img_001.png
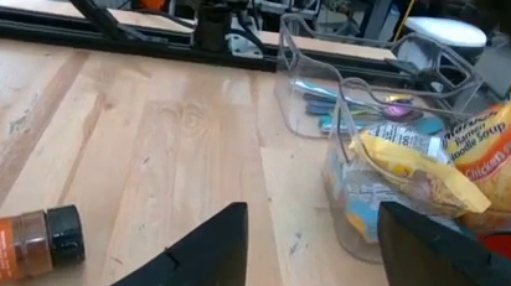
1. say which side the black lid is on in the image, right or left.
left
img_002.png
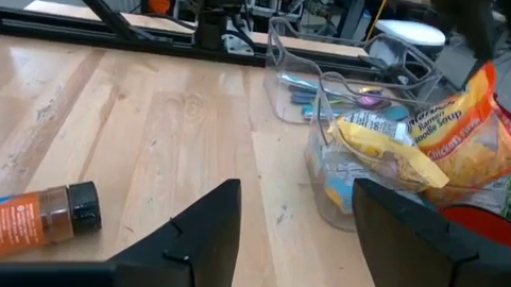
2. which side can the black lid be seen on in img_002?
left
